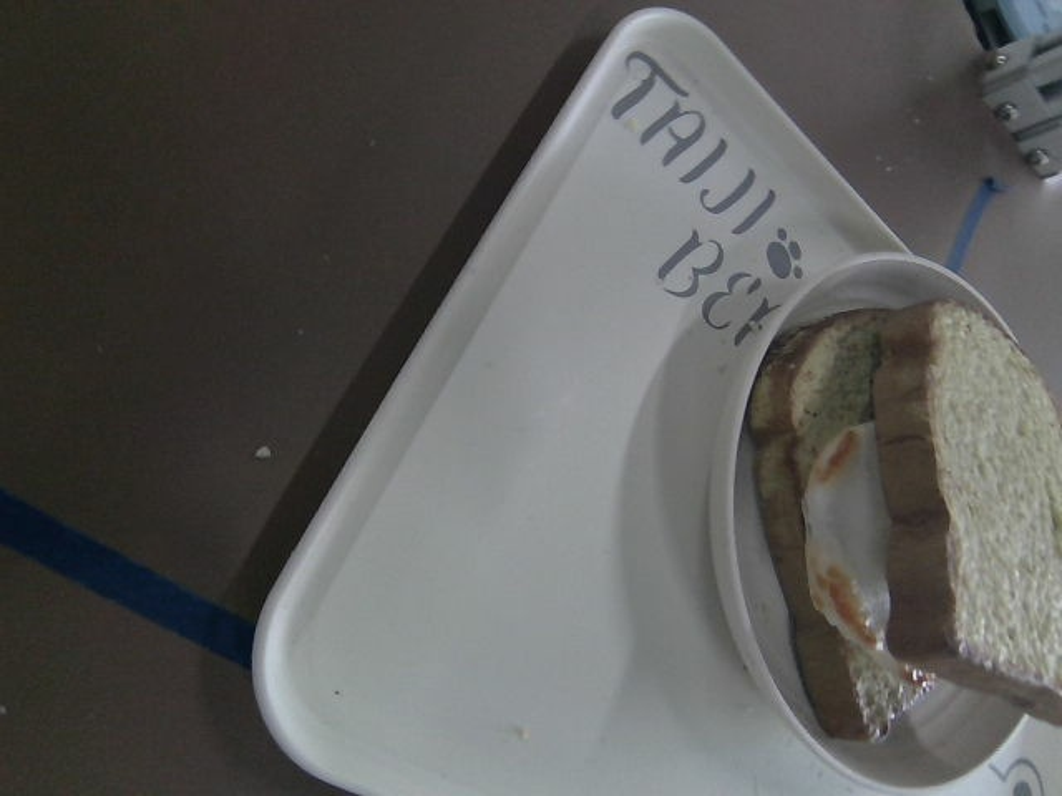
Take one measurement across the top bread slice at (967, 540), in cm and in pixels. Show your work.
True span ~ 12.4 cm
Opposite edges: (967, 309), (967, 684)
Span in pixels = 684 - 309 = 375 px
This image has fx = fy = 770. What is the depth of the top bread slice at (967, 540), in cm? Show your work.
Distance = focal length * true span / span in pixels = 770 * 12.4 / 375 = 25.5 cm
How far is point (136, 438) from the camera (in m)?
0.180
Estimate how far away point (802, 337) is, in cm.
27.3
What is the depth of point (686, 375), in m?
0.263
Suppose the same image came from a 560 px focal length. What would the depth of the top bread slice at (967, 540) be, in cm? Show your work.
Distance = focal length * true span / span in pixels = 560 * 12.4 / 375 = 18.5 cm
